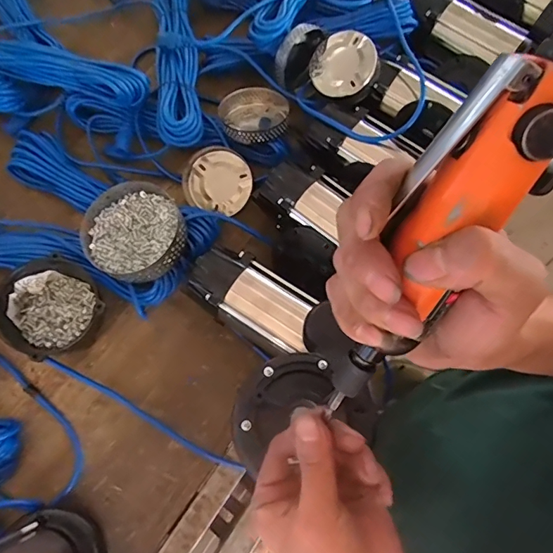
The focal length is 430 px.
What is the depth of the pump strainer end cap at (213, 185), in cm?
66.9
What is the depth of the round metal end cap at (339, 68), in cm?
64.9
